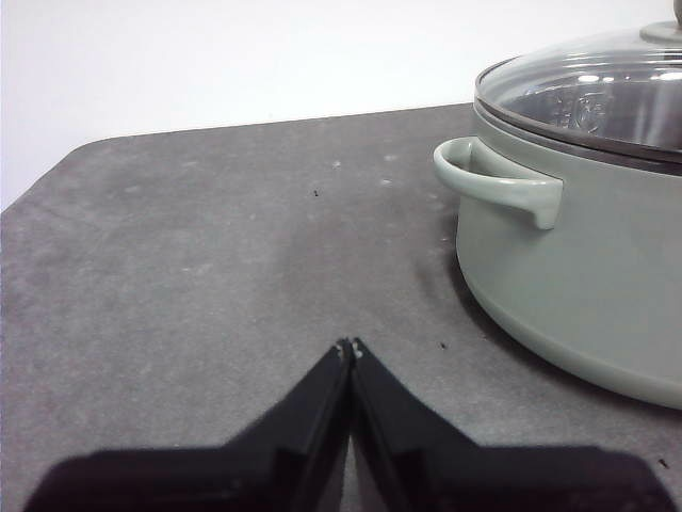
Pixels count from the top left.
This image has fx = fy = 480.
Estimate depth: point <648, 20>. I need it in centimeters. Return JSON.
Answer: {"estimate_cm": 73.5}
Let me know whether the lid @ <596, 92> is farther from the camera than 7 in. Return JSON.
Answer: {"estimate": true}
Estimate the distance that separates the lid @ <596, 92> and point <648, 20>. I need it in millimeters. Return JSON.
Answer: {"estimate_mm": 531}
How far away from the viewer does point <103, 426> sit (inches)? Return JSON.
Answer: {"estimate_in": 10.7}
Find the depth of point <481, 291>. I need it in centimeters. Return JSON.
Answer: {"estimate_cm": 29.6}
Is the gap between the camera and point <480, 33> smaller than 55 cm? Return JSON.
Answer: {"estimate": false}
